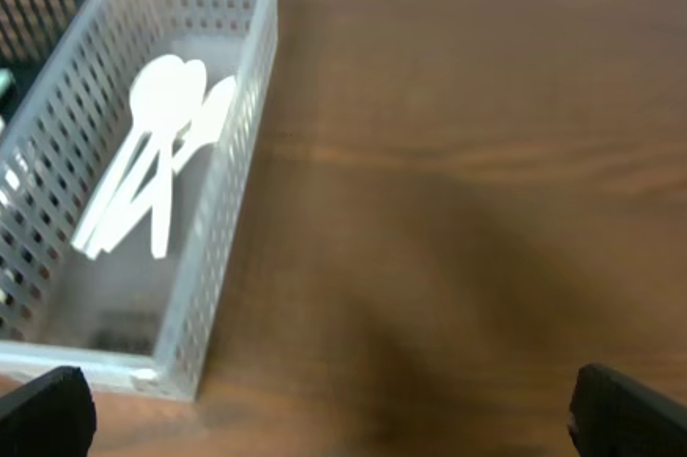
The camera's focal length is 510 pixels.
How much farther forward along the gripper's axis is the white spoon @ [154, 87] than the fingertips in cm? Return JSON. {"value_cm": 32.2}
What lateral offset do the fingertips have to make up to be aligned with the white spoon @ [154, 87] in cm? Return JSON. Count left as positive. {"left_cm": 13.0}
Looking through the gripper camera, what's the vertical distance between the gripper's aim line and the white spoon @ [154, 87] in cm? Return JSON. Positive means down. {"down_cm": -0.3}
